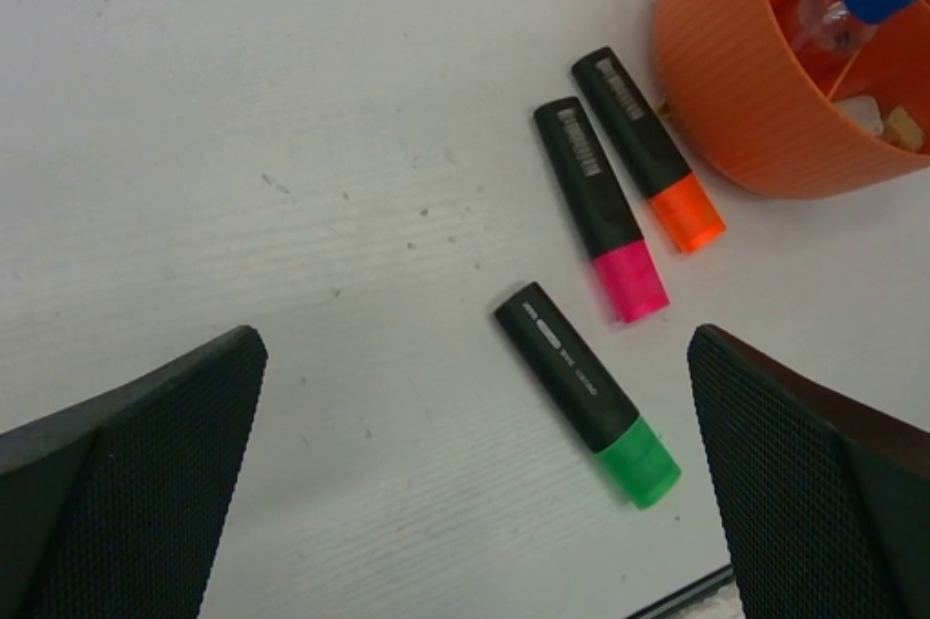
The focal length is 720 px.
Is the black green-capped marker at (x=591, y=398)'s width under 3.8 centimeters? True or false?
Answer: True
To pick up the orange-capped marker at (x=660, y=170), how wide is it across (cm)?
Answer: 2.5
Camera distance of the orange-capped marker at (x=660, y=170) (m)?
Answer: 0.330
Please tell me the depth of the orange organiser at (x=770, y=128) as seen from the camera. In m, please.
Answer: 0.291
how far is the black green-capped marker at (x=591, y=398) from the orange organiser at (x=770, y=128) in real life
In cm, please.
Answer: 13.3
